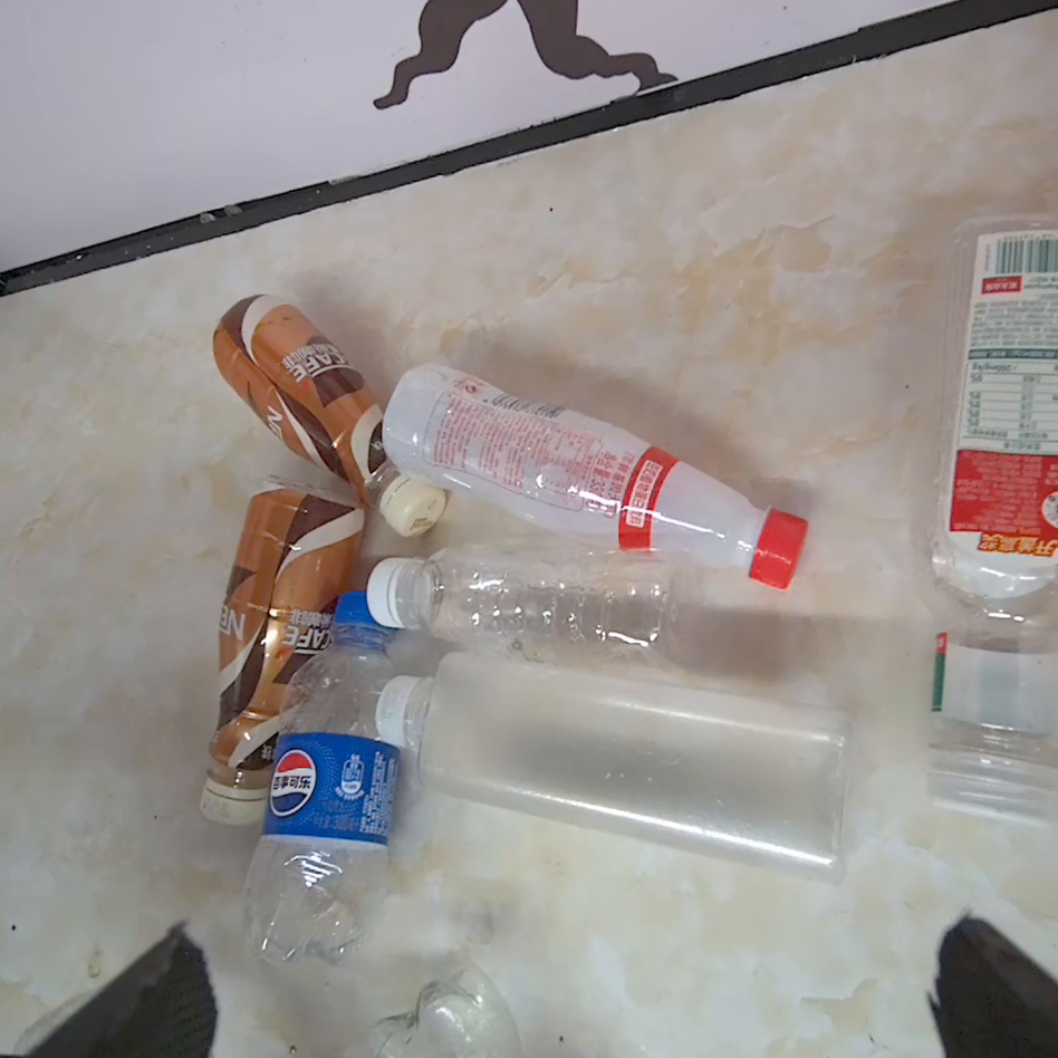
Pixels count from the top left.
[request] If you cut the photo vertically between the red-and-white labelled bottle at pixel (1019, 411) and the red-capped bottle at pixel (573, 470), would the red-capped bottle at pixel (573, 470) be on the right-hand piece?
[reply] no
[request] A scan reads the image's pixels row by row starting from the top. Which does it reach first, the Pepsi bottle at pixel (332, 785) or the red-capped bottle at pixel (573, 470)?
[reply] the red-capped bottle
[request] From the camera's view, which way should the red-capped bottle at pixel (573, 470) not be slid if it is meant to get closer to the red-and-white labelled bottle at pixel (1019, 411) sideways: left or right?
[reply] left
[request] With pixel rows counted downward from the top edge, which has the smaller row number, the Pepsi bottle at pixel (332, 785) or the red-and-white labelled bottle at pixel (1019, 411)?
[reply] the red-and-white labelled bottle
